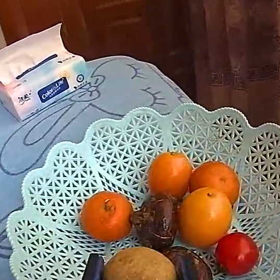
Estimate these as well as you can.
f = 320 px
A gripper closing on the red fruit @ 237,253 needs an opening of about 1 in.
